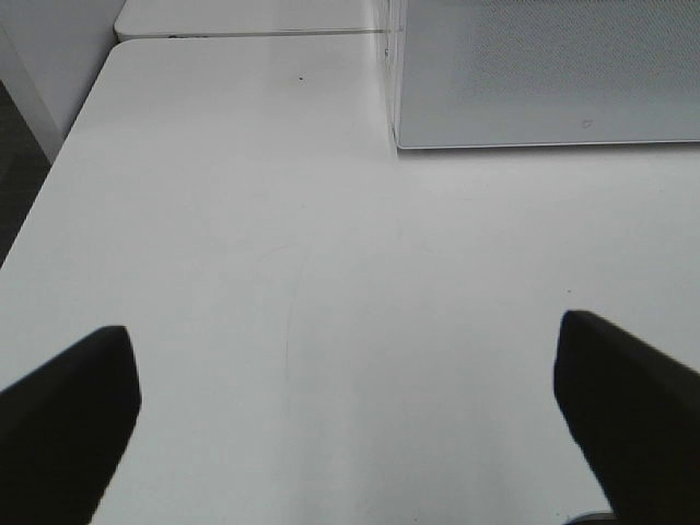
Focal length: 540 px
### L/R offset to the microwave near (x=546, y=71) from the tips, in centimetres? Positive means left.
-17

### Give the along-axis distance from the fingertip plane to the microwave near (x=546, y=71). Give it in centimetres.
38

### In the wrist camera, up or down from the end effector centerline, how far is the microwave near (x=546, y=71), in centimetres? Use signs: + is up.
+4

